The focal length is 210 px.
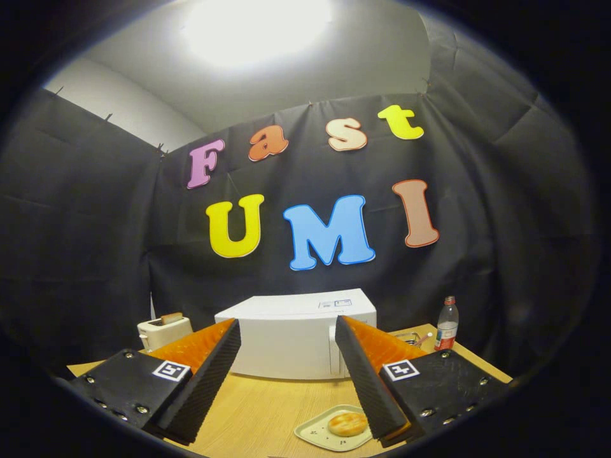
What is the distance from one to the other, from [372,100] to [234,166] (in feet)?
2.934

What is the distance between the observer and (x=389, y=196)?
77.7cm

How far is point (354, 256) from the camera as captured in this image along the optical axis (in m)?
0.757

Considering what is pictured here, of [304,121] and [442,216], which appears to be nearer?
[442,216]

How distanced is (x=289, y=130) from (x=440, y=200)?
815 mm

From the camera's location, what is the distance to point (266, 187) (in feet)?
3.008

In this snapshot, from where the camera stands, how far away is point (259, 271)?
0.830 m

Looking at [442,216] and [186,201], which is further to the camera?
[186,201]

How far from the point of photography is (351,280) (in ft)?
2.430

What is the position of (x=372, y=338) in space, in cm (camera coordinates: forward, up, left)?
(10.8, -7.6, -4.3)

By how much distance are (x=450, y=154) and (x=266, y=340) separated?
43.22 inches

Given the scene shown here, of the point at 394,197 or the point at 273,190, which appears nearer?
the point at 394,197

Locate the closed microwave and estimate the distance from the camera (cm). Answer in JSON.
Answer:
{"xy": [296, 341], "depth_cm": 40.7}

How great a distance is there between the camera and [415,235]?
72.1 centimetres

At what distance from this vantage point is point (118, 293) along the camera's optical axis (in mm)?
681

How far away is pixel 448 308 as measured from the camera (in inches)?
15.61

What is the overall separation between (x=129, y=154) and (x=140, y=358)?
1.466m

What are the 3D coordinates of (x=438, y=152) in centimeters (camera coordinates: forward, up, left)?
(76.2, 41.2, -62.5)
